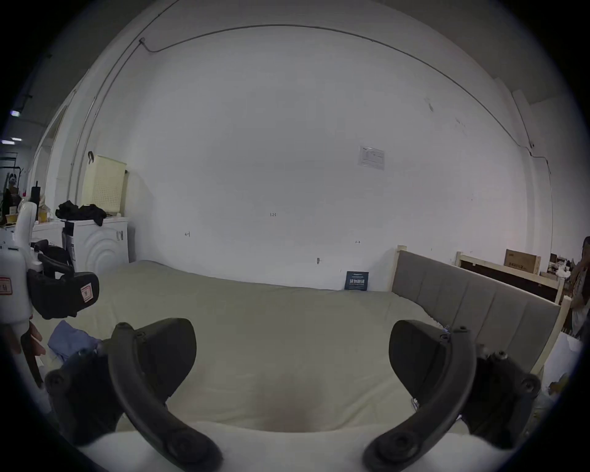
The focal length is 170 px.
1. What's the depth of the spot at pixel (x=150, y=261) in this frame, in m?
1.080 m
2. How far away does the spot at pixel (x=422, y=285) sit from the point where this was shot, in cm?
79.1 cm
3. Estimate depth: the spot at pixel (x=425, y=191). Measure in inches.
45.8 in
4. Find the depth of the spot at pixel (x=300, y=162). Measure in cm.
112.7 cm
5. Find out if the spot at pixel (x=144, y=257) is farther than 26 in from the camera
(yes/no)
yes
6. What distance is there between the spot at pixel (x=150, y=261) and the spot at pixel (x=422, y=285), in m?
1.899 m
